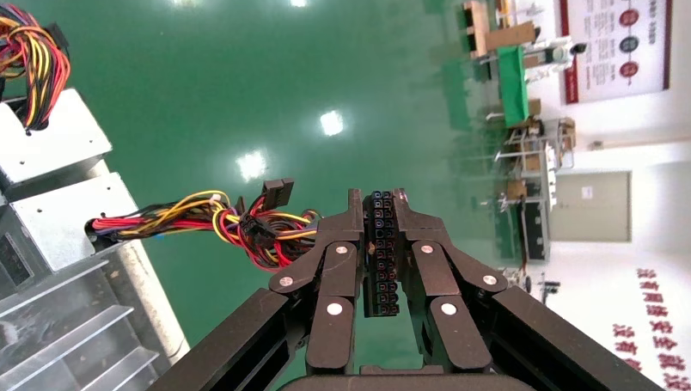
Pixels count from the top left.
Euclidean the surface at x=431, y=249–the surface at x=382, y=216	4.0 cm
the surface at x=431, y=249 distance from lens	11.2 cm
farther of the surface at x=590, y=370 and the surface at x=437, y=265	The surface at x=437, y=265
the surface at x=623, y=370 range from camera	7.1 cm
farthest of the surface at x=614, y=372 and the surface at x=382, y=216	The surface at x=382, y=216
